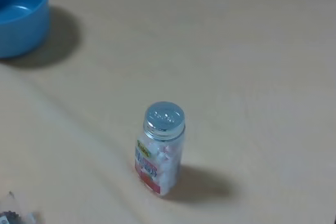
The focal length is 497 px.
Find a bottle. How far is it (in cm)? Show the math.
Position in the image: (159, 150)
Edges: (136, 144), (181, 151)
Size in the image = √((181 - 136)² + (151 - 144)²) = 46 px
Actual size ≈ 3.7 cm
Depth = focal length × actual size / size in the image = 497 × 3.7 / 46 = 40.0 cm
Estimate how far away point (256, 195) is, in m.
0.440
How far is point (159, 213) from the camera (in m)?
0.426
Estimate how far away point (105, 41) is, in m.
0.568
